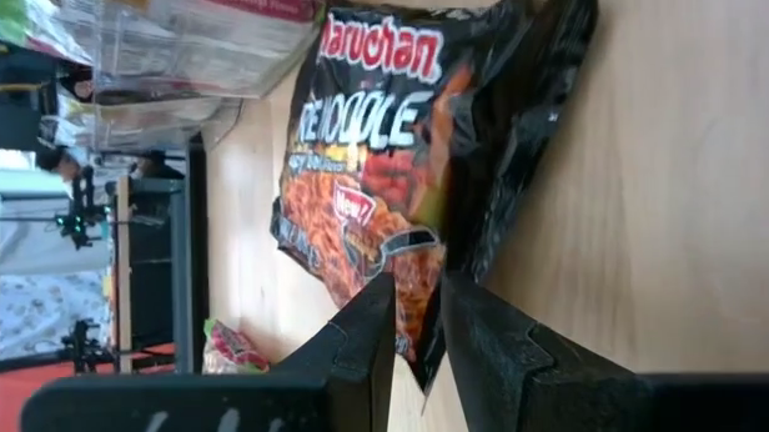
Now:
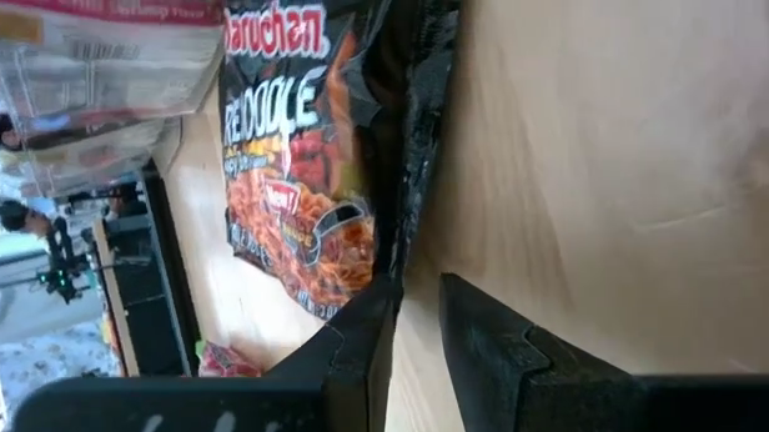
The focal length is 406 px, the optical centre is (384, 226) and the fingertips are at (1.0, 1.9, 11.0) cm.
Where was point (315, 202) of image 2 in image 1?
[390, 220]
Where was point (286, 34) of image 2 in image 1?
[394, 52]
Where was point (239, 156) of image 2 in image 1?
[309, 155]
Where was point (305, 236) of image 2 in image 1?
[369, 250]
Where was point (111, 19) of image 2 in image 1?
[214, 0]
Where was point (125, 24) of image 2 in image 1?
[226, 6]
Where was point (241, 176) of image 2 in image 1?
[306, 174]
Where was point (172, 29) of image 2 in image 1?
[266, 19]
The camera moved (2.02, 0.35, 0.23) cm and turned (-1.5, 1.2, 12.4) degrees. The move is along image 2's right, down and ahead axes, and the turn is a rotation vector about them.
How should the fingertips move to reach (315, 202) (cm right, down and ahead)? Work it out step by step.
Same point in image 1: (390, 220)
Lens distortion: small
Corrected for the turn = (390, 220) rotated by (1.5, -1.2, -12.4) degrees = (379, 209)
Disparity in x = 379 - 315 = 64 px
Pixels from centre = 379 - 384 = -5 px
Depth = (focal length * move right - pixels from centre * move ahead) / disparity = (406 * 2.02 - (-5) * 0.23) / 64 = (820.12 - (-1.15)) / 64 = 821.27 / 64 = 12.8 cm
Right of the camera = (x - centre x) * depth / focal length = (315 - 384) * 12.8 / 406 = -2.2 cm
Down from the camera = (y - centre y) * depth / focal length = (202 - 226) * 12.8 / 406 = -0.8 cm
From the fingertips = (right, down, depth) - fingertips = (-2.2, -0.8, 12.8) - (1.0, 1.9, 11.0) = (-3.2, -2.7, 1.8) cm
Would closing now pinch that exact spot? no
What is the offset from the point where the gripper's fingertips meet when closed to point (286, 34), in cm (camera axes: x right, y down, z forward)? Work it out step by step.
Same point in image 1: (394, 52)
Lens distortion: small
Corrected for the turn = (394, 52) rotated by (1.5, -1.2, -12.4) degrees = (346, 42)
Disparity in x = 346 - 286 = 60 px
Pixels from centre = 346 - 384 = -38 px
Depth = (focal length * move right - pixels from centre * move ahead) / disparity = (406 * 2.02 - (-38) * 0.23) / 60 = (820.12 - (-8.74)) / 60 = 828.86 / 60 = 13.8 cm
Right of the camera = (x - centre x) * depth / focal length = (286 - 384) * 13.8 / 406 = -3.3 cm
Down from the camera = (y - centre y) * depth / focal length = (34 - 226) * 13.8 / 406 = -6.5 cm
From the fingertips = (right, down, depth) - fingertips = (-3.3, -6.5, 13.8) - (1.0, 1.9, 11.0) = (-4.3, -8.4, 2.8) cm
Would closing now pinch that exact spot? no
